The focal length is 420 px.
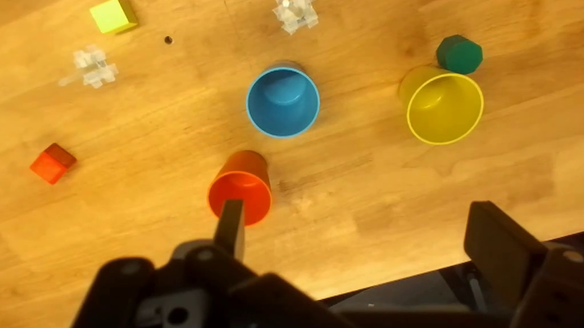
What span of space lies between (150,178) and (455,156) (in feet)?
1.355

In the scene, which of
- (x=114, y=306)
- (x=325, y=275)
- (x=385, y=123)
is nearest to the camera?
(x=114, y=306)

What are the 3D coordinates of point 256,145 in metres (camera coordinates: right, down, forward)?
(-0.047, -0.024, 0.552)

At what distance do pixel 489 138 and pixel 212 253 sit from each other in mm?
515

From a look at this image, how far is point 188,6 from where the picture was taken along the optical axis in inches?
18.73

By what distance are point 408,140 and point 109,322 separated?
50.4 centimetres

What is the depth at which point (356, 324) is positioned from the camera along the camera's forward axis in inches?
3.46

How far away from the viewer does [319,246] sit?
625mm

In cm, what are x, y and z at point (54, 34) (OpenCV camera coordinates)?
(-28.4, -15.4, 48.9)

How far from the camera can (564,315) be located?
0.287ft

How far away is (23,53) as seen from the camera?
0.498 m

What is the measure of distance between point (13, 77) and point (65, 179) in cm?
14.8

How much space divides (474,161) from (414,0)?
0.225 m

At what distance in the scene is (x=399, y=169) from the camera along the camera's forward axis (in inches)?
22.33

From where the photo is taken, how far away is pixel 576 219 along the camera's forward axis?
601mm

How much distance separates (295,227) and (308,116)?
218 millimetres

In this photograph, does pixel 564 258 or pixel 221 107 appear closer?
pixel 564 258

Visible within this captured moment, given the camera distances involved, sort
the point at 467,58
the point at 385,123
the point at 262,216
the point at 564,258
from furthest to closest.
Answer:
the point at 385,123 → the point at 262,216 → the point at 467,58 → the point at 564,258

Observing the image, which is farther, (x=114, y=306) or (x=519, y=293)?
(x=519, y=293)

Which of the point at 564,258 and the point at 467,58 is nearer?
the point at 564,258

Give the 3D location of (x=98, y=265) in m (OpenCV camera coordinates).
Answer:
(-0.303, 0.160, 0.642)

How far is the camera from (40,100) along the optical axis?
20.67 inches

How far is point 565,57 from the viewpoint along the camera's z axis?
502 mm
